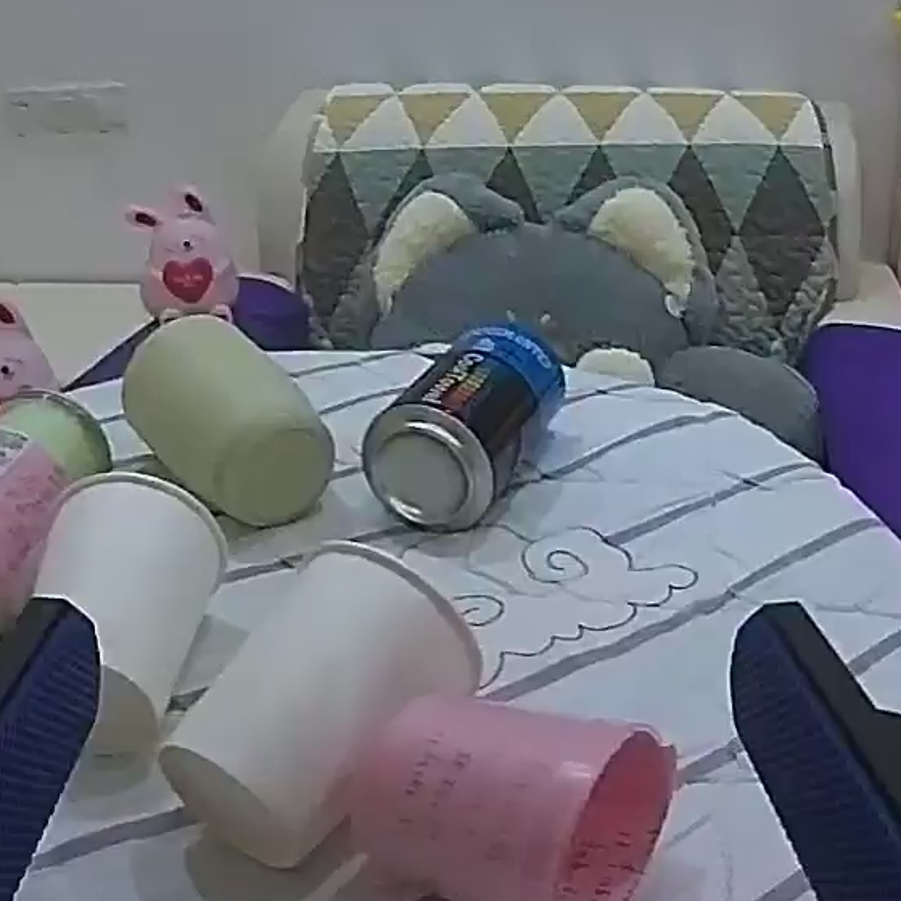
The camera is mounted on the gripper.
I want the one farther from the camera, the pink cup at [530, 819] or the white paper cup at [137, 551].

the white paper cup

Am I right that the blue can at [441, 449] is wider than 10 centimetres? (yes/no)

no

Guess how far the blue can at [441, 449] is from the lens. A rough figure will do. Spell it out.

forty-two centimetres

